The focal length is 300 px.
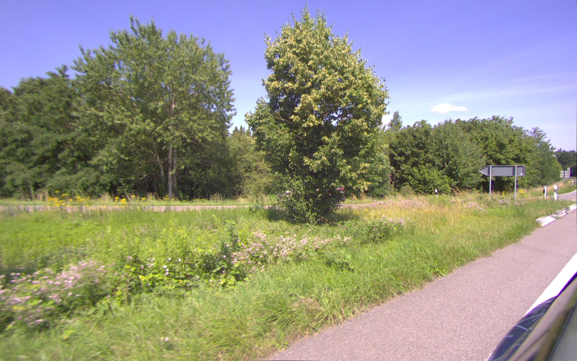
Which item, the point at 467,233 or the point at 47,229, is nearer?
the point at 467,233

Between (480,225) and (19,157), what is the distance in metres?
34.2

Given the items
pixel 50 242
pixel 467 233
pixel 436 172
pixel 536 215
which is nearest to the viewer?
pixel 467 233

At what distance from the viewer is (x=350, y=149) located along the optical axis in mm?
9412

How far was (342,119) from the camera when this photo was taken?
10707 mm

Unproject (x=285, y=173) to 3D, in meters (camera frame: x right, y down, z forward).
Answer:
(0.01, -0.13, 10.42)

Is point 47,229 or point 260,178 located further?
point 260,178

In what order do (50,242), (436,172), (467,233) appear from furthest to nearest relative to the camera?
(436,172) → (50,242) → (467,233)

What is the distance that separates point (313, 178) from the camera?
30.9 feet

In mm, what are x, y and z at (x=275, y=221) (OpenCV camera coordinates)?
(-314, 1505, 10485)

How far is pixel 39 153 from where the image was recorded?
2679 centimetres

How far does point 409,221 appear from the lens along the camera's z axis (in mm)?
8431

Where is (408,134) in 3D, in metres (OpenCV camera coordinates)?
(15.10, -5.02, 36.39)

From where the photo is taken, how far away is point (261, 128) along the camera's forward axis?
9085mm

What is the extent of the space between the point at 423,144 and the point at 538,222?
26.7m

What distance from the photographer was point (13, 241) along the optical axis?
944 centimetres

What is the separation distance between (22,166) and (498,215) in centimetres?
3606

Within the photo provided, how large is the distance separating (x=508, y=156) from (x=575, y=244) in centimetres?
3694

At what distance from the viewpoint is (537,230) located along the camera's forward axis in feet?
29.7

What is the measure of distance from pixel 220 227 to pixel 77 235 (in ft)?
15.9

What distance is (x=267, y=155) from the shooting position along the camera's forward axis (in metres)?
10.7

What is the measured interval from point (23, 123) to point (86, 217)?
22079 millimetres

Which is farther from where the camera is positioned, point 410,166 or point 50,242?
point 410,166
